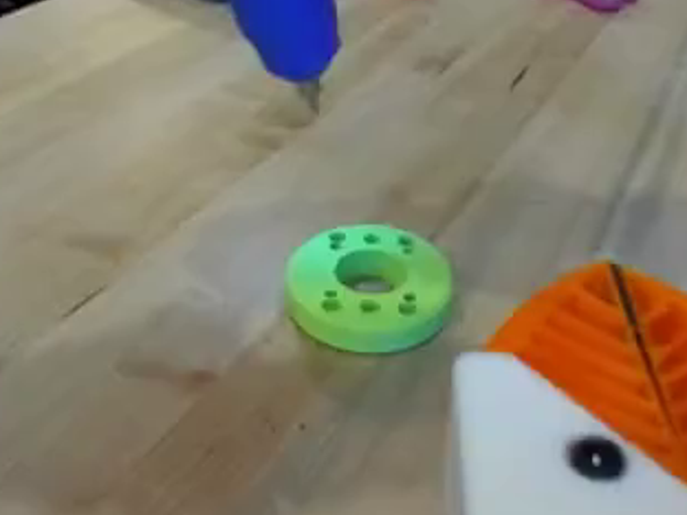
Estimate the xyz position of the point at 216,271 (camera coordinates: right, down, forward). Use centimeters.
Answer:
(-6.9, 0.8, 45.1)

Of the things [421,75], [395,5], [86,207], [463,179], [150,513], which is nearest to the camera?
[150,513]

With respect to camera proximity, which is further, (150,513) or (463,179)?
(463,179)

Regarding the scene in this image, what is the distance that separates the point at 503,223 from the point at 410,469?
20.3cm

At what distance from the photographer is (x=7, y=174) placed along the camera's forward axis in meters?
0.520

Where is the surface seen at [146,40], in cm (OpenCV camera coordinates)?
(-16.3, -18.1, 69.0)

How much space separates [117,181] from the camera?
52.1 cm

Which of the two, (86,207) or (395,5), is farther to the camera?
(395,5)

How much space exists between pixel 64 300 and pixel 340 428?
0.165 m

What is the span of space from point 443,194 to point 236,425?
228 mm

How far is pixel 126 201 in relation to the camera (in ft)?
1.650

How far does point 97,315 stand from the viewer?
42.1 cm

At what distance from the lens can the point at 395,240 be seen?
444 mm

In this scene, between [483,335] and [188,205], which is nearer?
[483,335]

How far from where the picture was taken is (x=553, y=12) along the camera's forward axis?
80.0cm

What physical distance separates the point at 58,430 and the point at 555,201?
330 millimetres

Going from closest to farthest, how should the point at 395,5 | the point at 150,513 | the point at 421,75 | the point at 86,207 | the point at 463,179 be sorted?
the point at 150,513
the point at 86,207
the point at 463,179
the point at 421,75
the point at 395,5

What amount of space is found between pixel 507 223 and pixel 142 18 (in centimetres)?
40.6

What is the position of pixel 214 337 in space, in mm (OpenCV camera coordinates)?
(-64, 40, 409)

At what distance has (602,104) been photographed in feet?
2.097

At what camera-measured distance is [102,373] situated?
1.275 ft

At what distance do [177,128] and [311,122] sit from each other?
0.310 ft

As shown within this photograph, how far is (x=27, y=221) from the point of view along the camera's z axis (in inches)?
19.02
